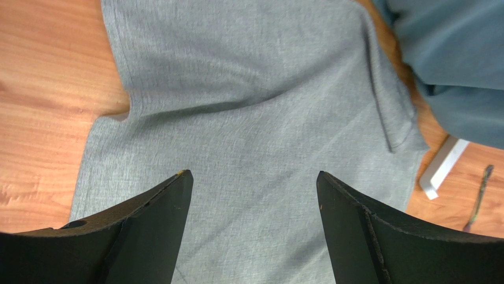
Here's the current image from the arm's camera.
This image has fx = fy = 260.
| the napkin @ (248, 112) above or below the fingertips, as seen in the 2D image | above |
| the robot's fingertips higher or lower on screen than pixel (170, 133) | lower |
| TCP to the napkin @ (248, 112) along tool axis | 14cm |
